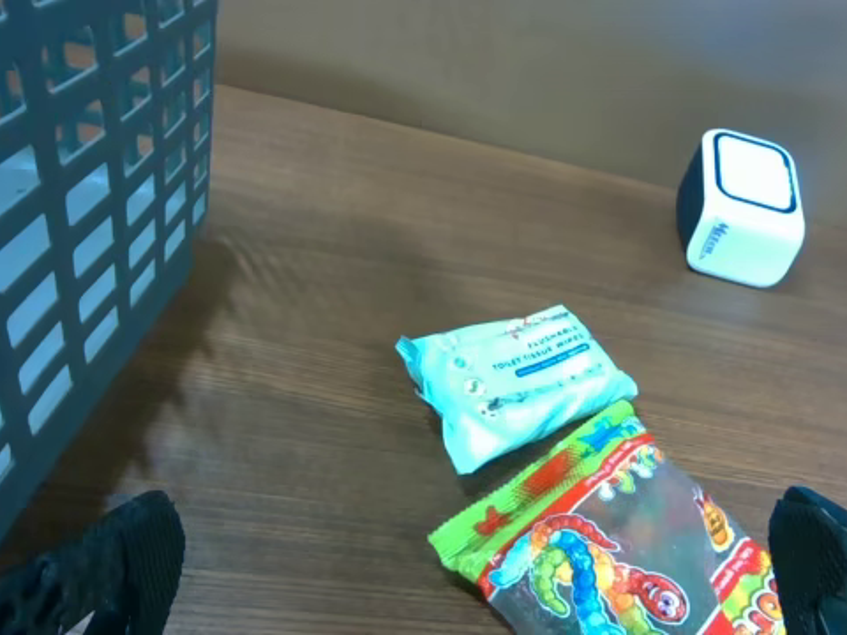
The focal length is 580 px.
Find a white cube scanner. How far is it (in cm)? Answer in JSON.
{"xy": [738, 191], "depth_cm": 47.1}
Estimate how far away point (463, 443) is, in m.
0.27
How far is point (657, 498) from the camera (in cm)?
26.6
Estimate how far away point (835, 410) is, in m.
0.39
